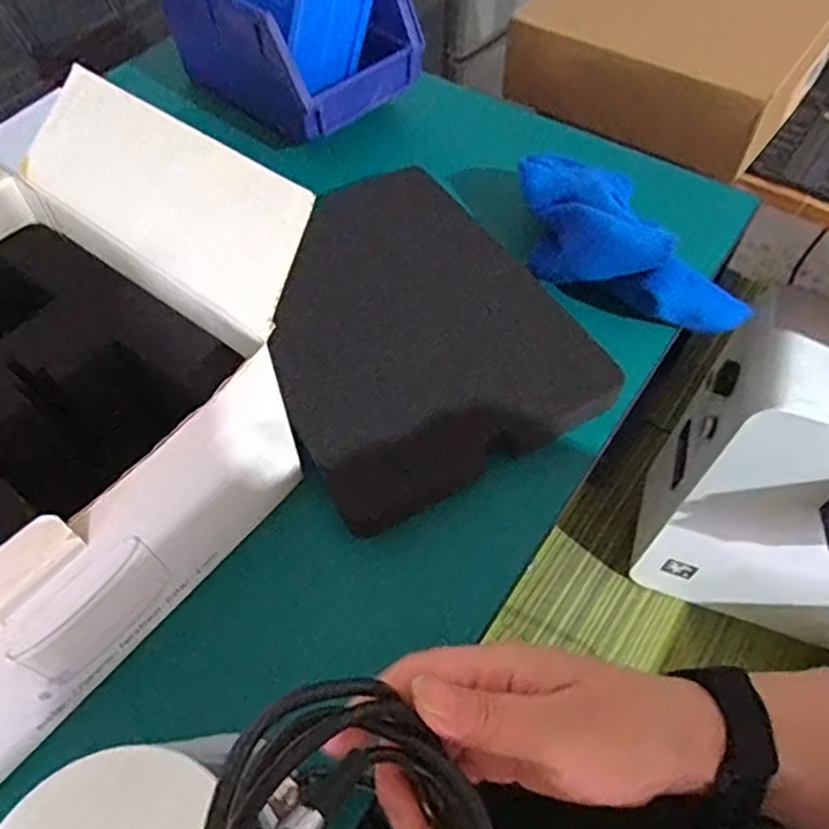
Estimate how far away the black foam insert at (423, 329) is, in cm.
46.2
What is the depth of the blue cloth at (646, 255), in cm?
49.8
